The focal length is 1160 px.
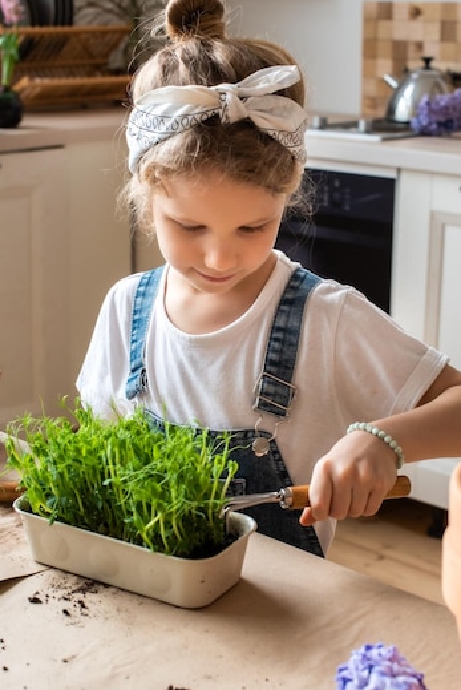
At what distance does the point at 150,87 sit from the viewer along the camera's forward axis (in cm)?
136

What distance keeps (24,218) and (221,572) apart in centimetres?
231

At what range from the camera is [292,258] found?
318 centimetres

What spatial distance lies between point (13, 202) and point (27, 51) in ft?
2.24

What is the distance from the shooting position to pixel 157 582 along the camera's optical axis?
103cm

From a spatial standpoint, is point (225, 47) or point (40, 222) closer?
point (225, 47)

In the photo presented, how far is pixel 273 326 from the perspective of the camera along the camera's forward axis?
1469 mm

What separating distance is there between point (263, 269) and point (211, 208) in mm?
249

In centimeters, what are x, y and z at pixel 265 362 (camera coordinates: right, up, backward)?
(4, -2, -145)

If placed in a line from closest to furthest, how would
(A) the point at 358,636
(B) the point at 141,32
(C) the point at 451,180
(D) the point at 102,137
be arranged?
(A) the point at 358,636, (C) the point at 451,180, (D) the point at 102,137, (B) the point at 141,32

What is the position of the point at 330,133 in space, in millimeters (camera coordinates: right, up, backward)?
(258, 546, -2994)

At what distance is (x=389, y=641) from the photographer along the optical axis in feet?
3.15

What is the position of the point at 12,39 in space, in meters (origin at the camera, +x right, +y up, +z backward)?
(-0.59, 0.83, -3.16)

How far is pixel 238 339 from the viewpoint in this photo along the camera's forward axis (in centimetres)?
149

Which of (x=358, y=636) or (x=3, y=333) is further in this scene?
(x=3, y=333)

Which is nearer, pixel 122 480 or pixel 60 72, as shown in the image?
pixel 122 480

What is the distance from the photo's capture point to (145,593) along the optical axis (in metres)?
1.04

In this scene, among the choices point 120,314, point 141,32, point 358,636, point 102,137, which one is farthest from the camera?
point 141,32

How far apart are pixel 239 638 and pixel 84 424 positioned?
288mm

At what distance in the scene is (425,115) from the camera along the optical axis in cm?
305

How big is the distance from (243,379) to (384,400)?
19 centimetres

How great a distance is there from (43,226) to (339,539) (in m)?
1.18

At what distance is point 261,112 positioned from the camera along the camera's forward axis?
1.28 meters
